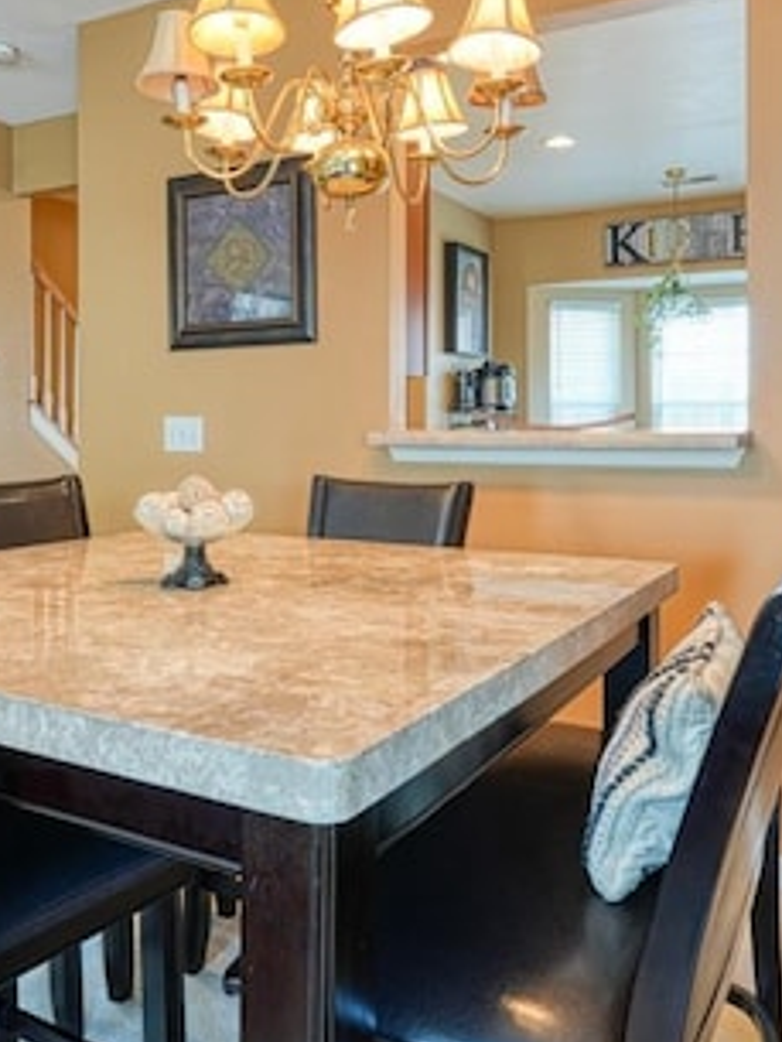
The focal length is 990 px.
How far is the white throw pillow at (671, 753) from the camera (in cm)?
106.0
